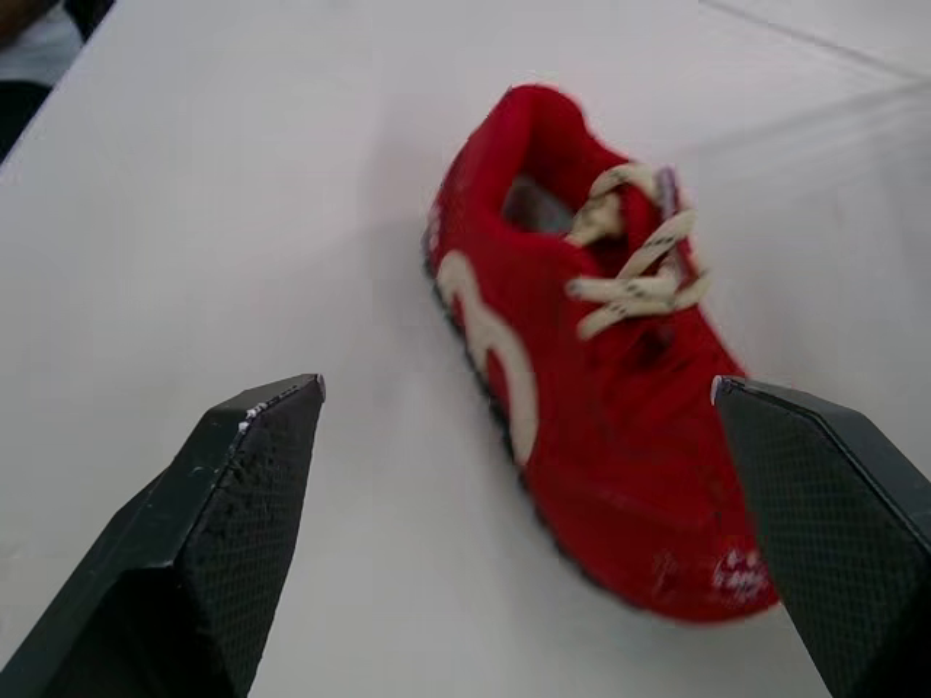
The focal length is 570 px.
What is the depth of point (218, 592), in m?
0.06
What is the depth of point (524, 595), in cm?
16.3
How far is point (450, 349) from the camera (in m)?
0.19
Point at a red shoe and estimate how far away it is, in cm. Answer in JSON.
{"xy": [597, 352], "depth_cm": 14.6}
